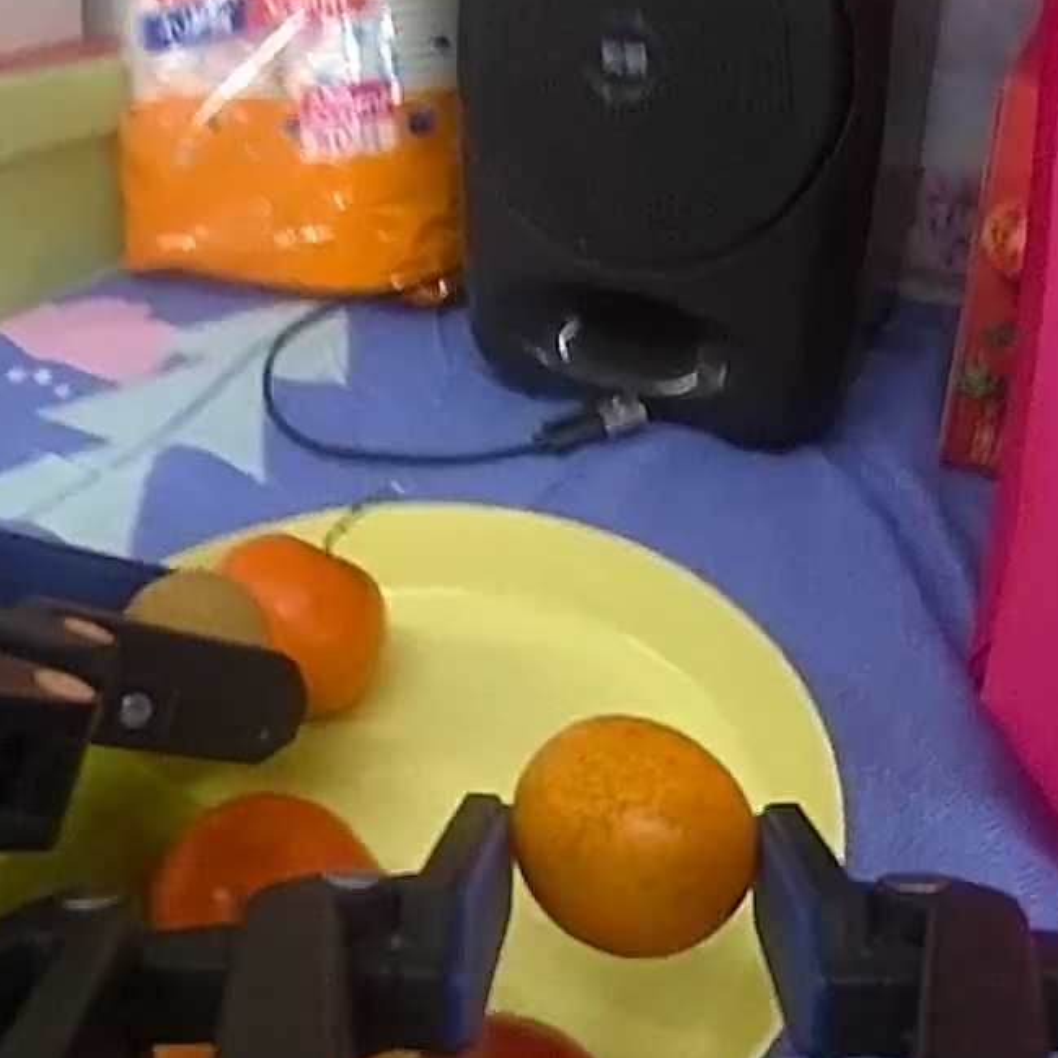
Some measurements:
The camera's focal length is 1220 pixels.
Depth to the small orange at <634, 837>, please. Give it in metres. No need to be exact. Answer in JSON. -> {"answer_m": 0.13}
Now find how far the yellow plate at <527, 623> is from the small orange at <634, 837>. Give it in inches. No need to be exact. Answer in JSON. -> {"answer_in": 6}
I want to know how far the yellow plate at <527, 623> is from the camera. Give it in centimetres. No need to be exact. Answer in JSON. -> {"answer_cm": 28}
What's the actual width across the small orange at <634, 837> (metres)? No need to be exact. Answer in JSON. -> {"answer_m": 0.03}
